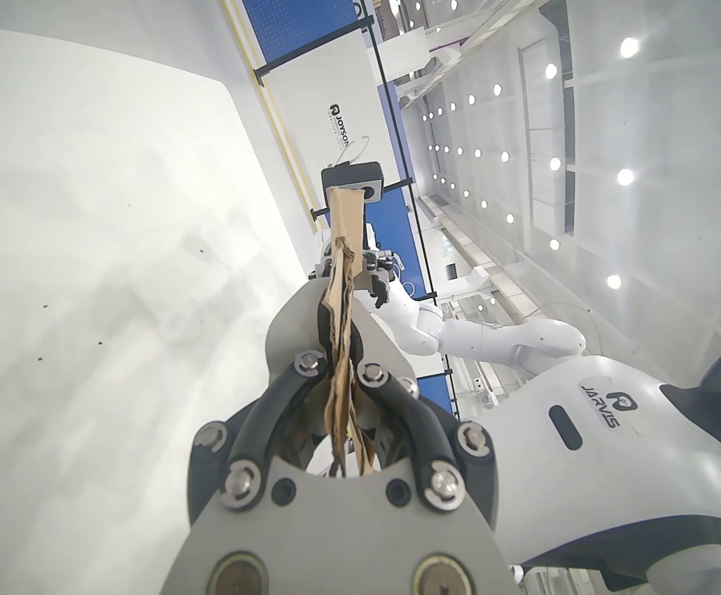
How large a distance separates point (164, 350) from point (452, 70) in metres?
8.229

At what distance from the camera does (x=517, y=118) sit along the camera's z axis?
482.4 centimetres

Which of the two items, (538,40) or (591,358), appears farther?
(538,40)

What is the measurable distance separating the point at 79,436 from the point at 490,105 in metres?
7.397

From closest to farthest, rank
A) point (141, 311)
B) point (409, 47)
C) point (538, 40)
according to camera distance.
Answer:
point (141, 311), point (538, 40), point (409, 47)

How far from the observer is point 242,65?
220.6 centimetres

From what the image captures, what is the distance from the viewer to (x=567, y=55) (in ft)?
11.529

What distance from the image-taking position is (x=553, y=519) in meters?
0.317

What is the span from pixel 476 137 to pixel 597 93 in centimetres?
297.7

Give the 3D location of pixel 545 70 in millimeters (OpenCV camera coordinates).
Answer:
(3205, -3684, 3933)

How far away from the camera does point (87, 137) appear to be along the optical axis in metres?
0.250

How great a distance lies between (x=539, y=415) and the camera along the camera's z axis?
15.69 inches

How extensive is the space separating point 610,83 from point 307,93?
4013 mm

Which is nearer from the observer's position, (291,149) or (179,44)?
(179,44)

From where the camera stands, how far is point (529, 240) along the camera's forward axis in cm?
552.1

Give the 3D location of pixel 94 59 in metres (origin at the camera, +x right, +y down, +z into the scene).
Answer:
(-0.282, -0.273, 0.265)

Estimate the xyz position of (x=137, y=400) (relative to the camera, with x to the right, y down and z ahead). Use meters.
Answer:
(-0.198, 0.094, 0.249)

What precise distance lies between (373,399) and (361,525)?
0.036m

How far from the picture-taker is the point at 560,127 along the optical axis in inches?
160.22

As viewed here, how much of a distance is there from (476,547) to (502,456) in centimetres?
44.5

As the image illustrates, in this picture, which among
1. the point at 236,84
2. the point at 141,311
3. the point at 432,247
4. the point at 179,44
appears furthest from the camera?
the point at 432,247

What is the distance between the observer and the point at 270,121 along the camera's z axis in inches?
100.20

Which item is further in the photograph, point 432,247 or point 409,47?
point 432,247
